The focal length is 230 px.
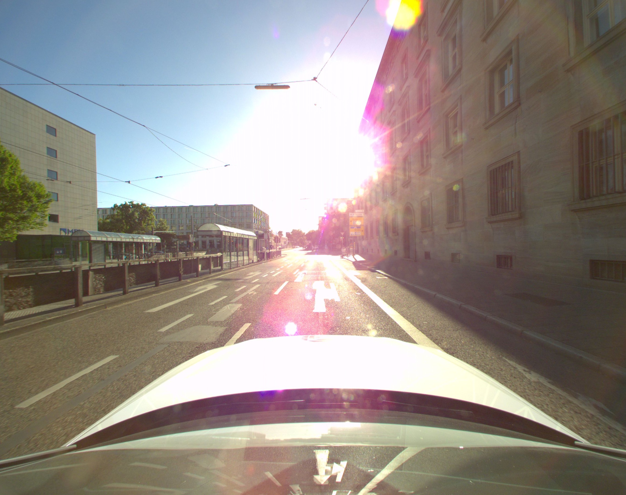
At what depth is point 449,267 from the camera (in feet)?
42.0

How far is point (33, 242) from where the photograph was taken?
33293 mm

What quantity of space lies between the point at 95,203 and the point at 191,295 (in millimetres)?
51284

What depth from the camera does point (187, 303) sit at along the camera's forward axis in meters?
6.51

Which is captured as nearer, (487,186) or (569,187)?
(569,187)

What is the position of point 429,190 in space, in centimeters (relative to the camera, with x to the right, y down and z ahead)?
(751, -367, 1577)

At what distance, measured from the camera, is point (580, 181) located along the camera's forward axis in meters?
6.69

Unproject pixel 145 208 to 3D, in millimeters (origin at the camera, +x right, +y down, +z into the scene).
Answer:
(-53476, -11468, 72790)

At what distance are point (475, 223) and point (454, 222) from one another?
1.53m

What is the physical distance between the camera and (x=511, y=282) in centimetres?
778

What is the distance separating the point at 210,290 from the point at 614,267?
1177 cm

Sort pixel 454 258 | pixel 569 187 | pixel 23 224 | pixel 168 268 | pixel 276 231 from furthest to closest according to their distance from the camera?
pixel 276 231 > pixel 23 224 > pixel 454 258 > pixel 168 268 > pixel 569 187

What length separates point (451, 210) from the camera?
13.2m

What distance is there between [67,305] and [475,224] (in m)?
15.1

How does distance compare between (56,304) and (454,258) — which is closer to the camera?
(56,304)

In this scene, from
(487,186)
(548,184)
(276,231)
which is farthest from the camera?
(276,231)

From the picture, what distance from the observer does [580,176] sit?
263 inches

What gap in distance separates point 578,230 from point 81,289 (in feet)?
44.5

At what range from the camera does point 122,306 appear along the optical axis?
20.6ft

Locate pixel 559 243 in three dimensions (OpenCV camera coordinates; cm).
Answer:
(753, -7, 727)

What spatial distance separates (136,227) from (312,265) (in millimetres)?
72831

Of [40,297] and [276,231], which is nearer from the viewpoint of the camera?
[40,297]

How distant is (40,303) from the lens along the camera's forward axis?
16.8ft
